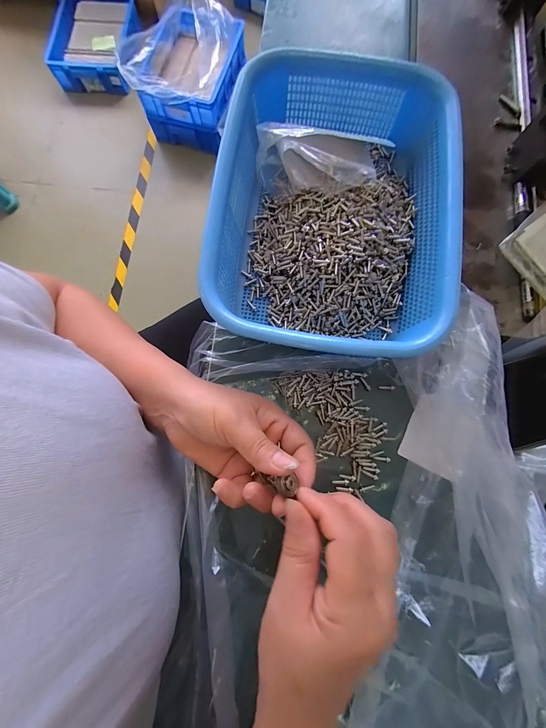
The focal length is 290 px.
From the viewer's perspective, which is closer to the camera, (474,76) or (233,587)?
(233,587)

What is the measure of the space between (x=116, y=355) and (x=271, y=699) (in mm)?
265

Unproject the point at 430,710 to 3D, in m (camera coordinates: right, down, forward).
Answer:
(0.120, 0.263, 0.222)

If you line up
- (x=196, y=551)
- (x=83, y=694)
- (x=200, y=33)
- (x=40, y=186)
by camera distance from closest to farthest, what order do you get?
(x=83, y=694)
(x=196, y=551)
(x=200, y=33)
(x=40, y=186)

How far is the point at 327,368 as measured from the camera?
0.28 meters

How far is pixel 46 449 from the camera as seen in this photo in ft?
0.55

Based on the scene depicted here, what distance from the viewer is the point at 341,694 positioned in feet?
0.50

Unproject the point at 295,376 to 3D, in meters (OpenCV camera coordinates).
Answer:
(0.022, 0.012, 0.289)

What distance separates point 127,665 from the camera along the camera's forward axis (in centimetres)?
17.0

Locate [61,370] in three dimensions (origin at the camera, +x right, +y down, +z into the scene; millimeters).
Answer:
(-150, 5, 209)

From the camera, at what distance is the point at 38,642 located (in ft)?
0.44

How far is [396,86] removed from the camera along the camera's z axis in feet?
0.95

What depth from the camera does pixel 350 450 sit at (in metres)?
0.28

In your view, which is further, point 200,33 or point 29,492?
point 200,33

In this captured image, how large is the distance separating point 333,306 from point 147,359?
0.18 metres

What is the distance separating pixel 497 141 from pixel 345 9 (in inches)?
10.64

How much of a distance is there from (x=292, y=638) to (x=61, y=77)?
6.881 feet

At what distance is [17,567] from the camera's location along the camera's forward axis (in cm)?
13.9

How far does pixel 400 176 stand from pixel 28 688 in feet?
1.55

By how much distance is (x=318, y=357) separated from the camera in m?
0.28

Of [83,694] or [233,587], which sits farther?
[233,587]

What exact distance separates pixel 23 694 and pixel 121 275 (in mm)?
1245

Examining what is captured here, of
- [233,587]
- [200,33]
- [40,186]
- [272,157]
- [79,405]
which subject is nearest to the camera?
[79,405]
